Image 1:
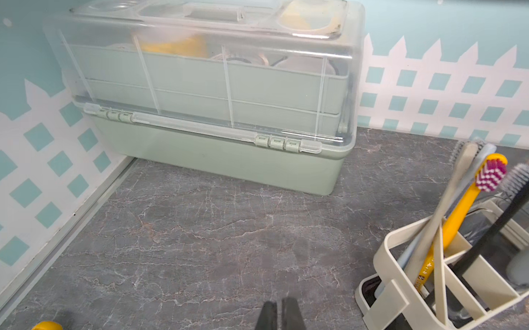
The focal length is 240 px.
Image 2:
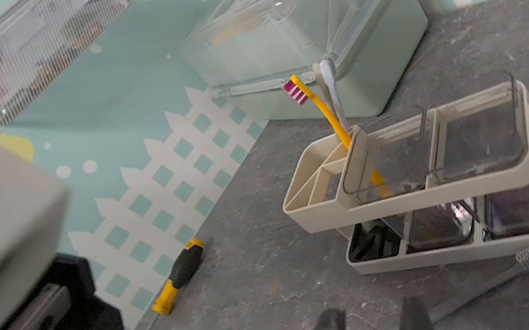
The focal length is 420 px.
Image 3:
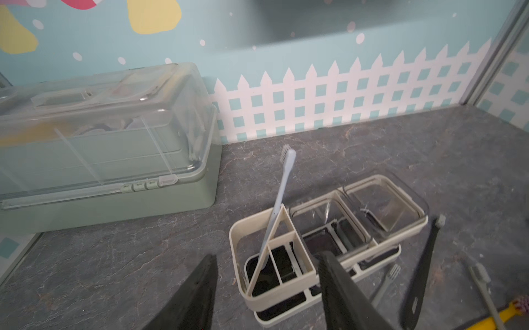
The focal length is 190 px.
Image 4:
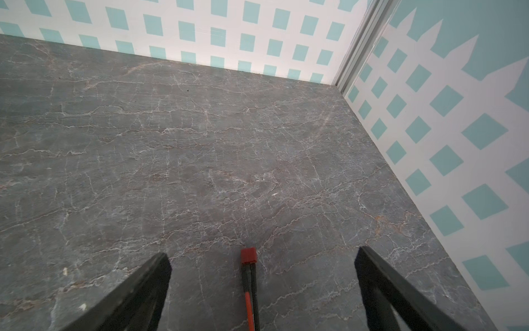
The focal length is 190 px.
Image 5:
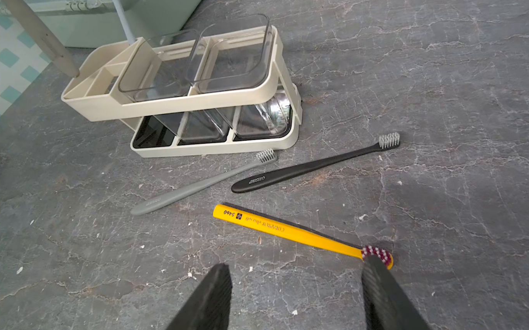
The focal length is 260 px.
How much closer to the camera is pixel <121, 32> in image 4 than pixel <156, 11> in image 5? 3.4 in
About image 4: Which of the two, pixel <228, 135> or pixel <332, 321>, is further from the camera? Pixel <228, 135>
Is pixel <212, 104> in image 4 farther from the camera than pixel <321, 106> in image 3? No
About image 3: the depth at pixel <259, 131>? 22.0 in
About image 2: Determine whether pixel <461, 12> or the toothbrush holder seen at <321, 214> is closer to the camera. The toothbrush holder seen at <321, 214>
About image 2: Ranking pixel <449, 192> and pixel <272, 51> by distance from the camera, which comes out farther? Pixel <272, 51>
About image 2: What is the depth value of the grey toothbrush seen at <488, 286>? 12.5 in
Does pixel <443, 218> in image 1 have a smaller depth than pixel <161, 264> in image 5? Yes
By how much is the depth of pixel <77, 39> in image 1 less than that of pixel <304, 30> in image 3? 4.1 in
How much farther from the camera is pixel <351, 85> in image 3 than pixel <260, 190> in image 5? 8.9 in
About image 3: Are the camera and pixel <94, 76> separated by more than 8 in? Yes
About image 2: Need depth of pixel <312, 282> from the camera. 19.5 in
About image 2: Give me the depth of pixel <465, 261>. 13.7 in
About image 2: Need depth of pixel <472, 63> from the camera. 18.8 in
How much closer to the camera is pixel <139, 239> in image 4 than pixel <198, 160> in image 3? 5.3 in
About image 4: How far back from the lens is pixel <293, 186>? 9.3 in
